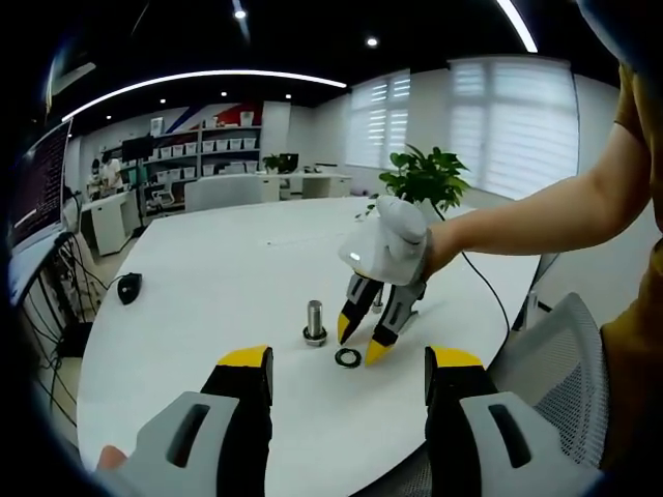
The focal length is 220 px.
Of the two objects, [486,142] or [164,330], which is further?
[486,142]

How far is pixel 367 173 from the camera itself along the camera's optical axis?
3885 mm

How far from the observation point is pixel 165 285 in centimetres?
36.1

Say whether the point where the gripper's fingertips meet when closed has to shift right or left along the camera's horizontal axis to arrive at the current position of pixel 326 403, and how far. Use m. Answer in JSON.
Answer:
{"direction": "left", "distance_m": 0.022}

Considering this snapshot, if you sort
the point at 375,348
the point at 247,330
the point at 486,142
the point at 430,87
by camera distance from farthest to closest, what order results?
the point at 430,87 → the point at 486,142 → the point at 247,330 → the point at 375,348

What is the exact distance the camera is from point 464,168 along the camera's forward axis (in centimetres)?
79.9

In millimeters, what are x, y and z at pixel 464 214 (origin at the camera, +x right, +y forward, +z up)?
(149, 236, 48)

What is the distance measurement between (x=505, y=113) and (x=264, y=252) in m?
2.994

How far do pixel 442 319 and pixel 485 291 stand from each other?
0.200 m

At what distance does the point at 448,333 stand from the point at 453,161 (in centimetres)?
80.1

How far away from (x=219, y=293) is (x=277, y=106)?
5688 mm

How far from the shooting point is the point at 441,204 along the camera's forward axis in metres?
1.022

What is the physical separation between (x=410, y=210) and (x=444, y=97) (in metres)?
3.381

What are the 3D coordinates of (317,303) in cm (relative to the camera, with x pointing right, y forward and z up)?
(-3.3, 27.9, -6.5)

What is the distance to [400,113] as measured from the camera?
10.004 feet

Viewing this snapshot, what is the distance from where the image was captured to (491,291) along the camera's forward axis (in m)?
0.460

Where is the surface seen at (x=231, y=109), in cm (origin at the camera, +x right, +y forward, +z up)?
(-259.1, 380.0, 337.3)

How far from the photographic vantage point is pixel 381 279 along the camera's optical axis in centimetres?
18.8

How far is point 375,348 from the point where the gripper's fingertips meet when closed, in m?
0.147

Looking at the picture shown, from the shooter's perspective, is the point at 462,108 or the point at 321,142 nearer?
the point at 462,108

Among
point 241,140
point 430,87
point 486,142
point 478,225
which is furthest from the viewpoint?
point 241,140

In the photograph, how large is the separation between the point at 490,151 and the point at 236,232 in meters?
2.812

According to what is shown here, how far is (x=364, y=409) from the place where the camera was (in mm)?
203

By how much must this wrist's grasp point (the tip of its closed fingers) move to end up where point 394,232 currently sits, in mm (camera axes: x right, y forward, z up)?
(37, 54, 76)

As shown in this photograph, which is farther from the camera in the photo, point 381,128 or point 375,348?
point 381,128

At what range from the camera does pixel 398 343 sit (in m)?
0.307

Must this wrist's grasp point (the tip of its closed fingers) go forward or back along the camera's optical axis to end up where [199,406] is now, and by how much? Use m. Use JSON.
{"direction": "back", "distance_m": 0.064}
